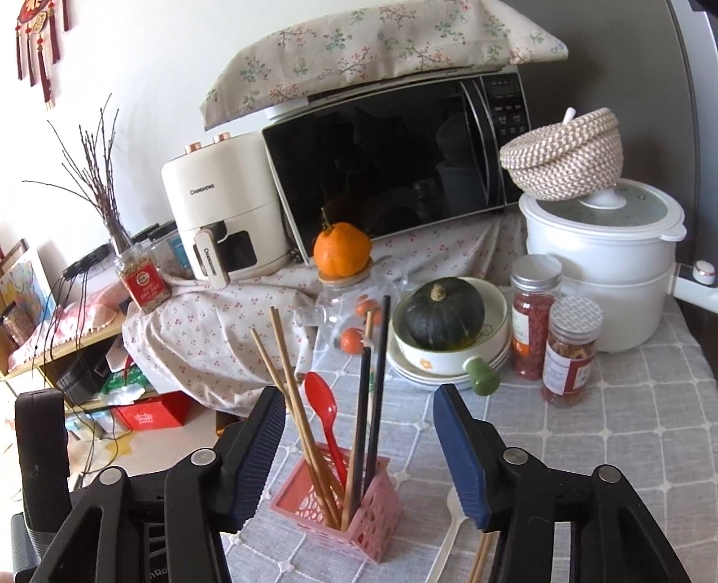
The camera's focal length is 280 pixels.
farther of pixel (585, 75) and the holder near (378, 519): pixel (585, 75)
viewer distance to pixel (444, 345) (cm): 36.6
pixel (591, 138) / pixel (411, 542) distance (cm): 44.6
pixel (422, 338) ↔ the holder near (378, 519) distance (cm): 21.2
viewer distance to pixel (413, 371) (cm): 38.8
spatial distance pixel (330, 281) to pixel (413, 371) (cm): 16.9
